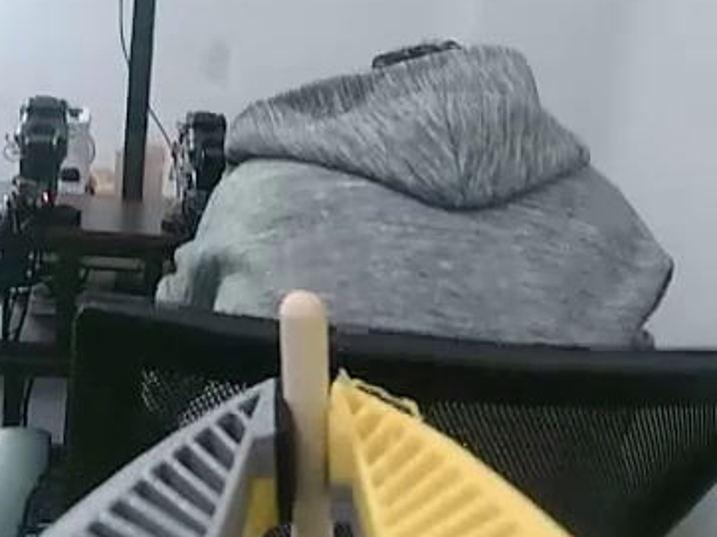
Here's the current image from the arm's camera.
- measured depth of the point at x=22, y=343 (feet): 4
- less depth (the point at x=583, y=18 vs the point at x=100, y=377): point at x=100, y=377
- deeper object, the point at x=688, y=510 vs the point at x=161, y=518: point at x=688, y=510
